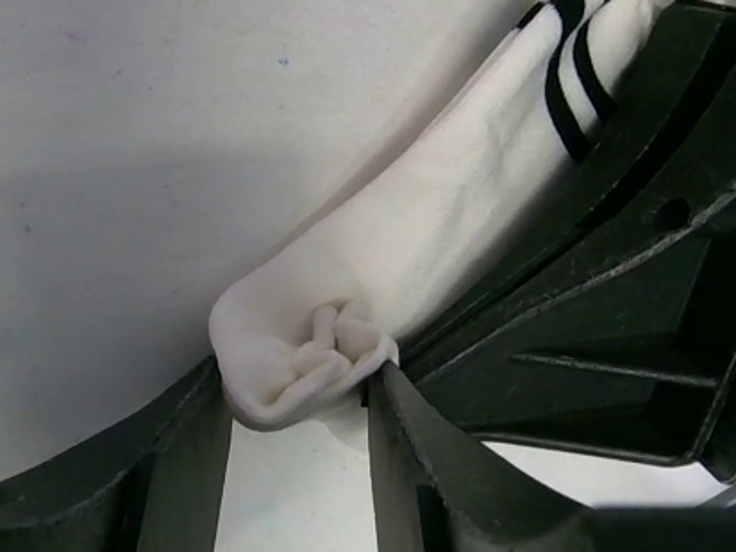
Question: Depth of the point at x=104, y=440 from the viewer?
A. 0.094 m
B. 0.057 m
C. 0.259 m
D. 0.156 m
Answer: A

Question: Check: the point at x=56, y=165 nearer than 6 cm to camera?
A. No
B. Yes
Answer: A

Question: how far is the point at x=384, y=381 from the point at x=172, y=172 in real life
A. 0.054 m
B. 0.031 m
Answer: A

